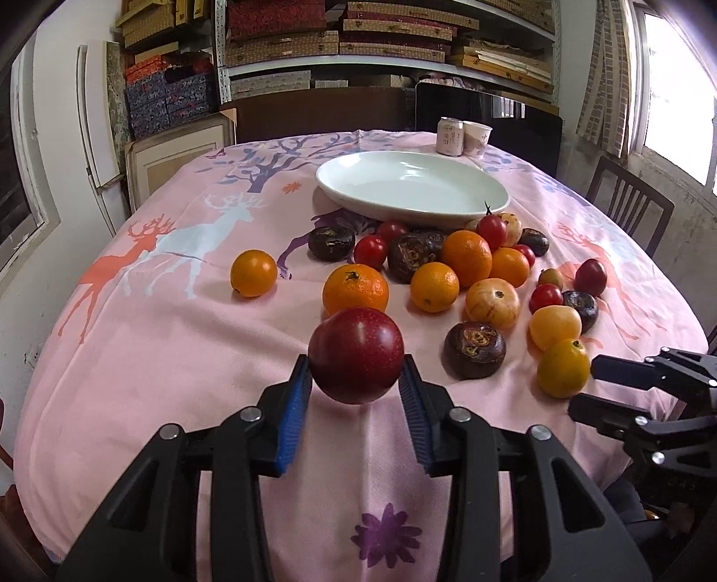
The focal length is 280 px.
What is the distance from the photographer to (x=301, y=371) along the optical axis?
105mm

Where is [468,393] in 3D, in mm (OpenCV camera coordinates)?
(60, 55, 134)

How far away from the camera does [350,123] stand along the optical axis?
3.796ft

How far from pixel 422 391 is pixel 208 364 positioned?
0.461 ft

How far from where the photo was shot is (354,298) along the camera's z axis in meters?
0.172

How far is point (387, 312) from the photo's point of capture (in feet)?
0.663

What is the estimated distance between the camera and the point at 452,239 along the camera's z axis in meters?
0.210

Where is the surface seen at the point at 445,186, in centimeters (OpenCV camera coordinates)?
(13.2, -15.7, 38.3)

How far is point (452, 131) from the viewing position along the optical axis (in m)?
0.529

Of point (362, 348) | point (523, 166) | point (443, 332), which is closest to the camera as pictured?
point (362, 348)

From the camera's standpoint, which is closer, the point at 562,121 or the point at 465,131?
the point at 465,131

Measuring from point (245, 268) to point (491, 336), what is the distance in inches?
7.05

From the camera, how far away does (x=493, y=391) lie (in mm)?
134

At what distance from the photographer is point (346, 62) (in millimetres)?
977

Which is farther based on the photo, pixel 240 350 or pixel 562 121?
pixel 562 121

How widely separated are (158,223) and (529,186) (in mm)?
626

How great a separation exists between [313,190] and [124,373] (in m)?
0.324
